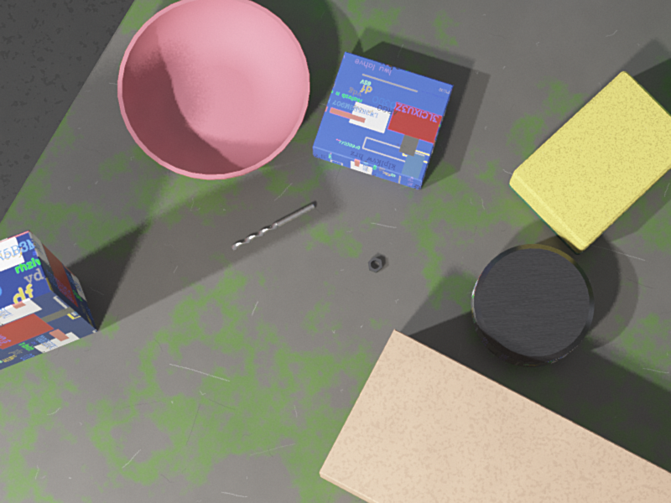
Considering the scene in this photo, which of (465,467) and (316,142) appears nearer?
(465,467)

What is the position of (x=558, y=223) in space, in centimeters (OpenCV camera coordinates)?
(15.9, -2.0, 108.9)

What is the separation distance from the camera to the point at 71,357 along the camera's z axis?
110.3cm

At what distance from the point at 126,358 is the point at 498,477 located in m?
0.283

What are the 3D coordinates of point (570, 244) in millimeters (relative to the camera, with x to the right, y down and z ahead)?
(170, -5, 1104)

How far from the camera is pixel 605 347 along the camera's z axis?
1.103m

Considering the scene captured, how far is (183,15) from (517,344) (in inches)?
13.47

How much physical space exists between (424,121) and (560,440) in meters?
0.251

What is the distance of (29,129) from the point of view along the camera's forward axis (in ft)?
6.358

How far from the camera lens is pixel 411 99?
1109mm

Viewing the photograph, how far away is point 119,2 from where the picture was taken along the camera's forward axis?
197.0cm

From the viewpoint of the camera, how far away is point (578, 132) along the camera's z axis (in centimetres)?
109.5

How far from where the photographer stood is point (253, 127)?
1.130 m

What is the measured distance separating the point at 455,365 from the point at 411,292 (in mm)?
97

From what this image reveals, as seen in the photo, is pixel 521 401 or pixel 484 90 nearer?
pixel 521 401

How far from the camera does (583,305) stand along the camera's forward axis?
1.073 m
